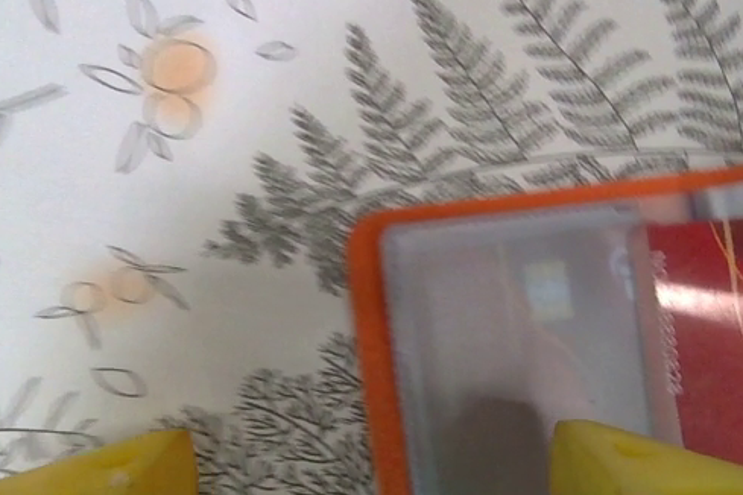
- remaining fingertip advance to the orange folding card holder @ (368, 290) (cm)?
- Roughly 2.9 cm.
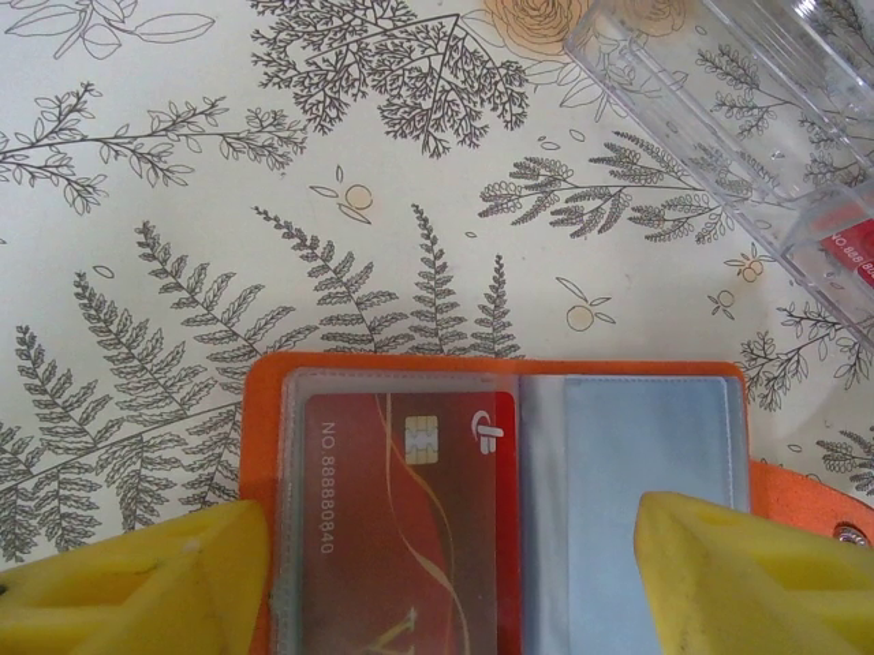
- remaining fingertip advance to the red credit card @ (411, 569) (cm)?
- Roughly 1.3 cm.
